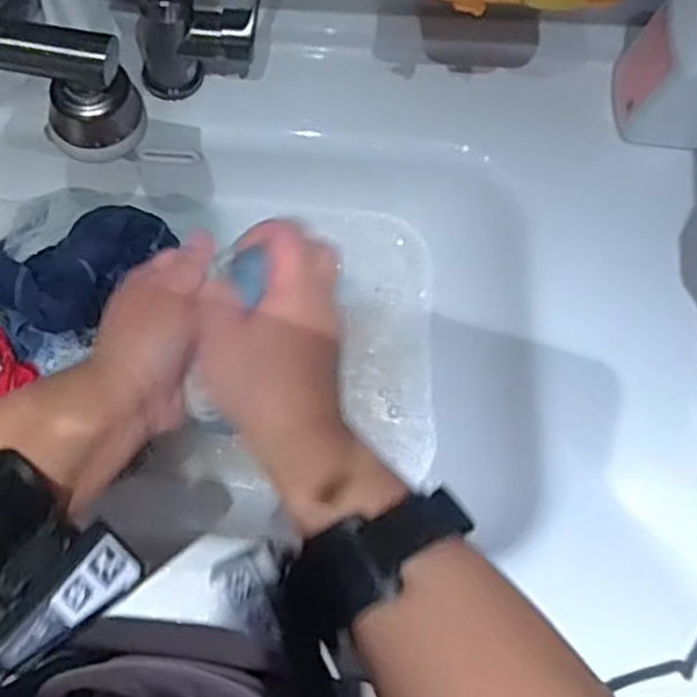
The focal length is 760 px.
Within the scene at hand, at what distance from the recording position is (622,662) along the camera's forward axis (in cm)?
53.9

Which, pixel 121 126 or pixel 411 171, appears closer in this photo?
pixel 121 126

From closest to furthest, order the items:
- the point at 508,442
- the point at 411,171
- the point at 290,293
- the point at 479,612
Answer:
the point at 479,612 → the point at 290,293 → the point at 508,442 → the point at 411,171

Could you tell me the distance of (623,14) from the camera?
2.141 ft

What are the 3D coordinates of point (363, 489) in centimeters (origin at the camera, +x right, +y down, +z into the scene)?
(0.3, 5.8, 33.6)

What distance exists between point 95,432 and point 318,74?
16.42 inches

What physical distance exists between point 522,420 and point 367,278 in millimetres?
178

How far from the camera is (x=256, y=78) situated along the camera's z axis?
0.635 meters

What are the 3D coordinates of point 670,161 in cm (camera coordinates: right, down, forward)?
(25.1, -15.4, 65.6)

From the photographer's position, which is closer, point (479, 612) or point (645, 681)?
point (479, 612)

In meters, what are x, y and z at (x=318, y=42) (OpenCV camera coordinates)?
(-0.027, -0.262, 0.632)

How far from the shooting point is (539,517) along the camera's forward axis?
1.884 feet

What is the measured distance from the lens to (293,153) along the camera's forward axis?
0.665 metres

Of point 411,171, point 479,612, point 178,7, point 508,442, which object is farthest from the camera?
point 411,171

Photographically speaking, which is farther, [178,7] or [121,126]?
[178,7]

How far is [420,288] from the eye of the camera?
0.678 meters

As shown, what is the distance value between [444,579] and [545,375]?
1.011 ft

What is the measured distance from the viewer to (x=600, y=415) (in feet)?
1.901

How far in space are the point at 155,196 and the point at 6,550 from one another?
0.418 m

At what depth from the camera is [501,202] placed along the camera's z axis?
65.3 centimetres

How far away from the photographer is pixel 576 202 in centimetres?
65.3

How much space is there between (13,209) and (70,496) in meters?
0.423

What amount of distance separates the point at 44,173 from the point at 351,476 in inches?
19.28
